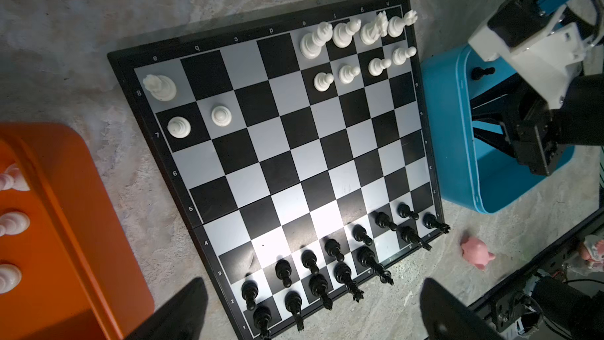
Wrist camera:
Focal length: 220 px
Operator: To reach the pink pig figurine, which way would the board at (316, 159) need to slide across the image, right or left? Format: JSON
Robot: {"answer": "right"}
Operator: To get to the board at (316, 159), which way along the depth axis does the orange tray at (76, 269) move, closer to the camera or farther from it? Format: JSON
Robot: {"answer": "farther"}
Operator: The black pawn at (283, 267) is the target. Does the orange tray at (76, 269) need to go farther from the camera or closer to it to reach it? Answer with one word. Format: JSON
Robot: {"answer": "farther"}
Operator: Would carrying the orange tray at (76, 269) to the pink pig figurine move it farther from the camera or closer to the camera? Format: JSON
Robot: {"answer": "farther"}
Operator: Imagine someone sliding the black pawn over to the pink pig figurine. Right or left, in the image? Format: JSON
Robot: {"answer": "right"}
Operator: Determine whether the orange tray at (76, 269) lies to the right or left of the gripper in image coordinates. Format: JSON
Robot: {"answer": "left"}
